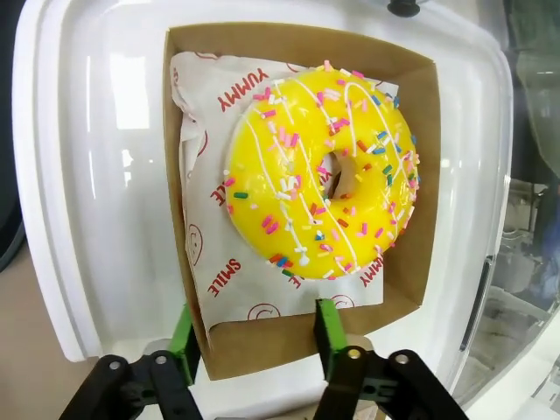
How far apart are pixel (243, 161) and pixel (423, 112) in real space, point to point?
[A] 3.8 inches
[B] 7.5 inches
Answer:
[A] 3.8 inches
How far away does pixel (423, 112) sit from the point where this was shot?
[A] 9.6 inches
[B] 5.6 inches
Answer:
[B] 5.6 inches
What is the distance between the camera and pixel (401, 77)?
[A] 5.5 inches
[B] 2.6 inches
Answer:
[A] 5.5 inches
Along the viewing direction, how far away is pixel (413, 86)?
[A] 11.5 inches
[B] 5.5 inches
[C] 2.7 inches
Answer:
[B] 5.5 inches
Does pixel (196, 240) or pixel (362, 359) sit farther from the camera?
[A] pixel (196, 240)
[B] pixel (362, 359)
Answer:
[A] pixel (196, 240)
What distance separates pixel (387, 122) from the camera?
[A] 5.0 inches
[B] 41.0 inches
[C] 10.0 inches
[D] 20.3 inches
Answer:
[A] 5.0 inches
how far away is pixel (401, 77) from pixel (196, 240)
[A] 4.9 inches
[B] 2.3 inches
[C] 3.4 inches
Answer:
[A] 4.9 inches
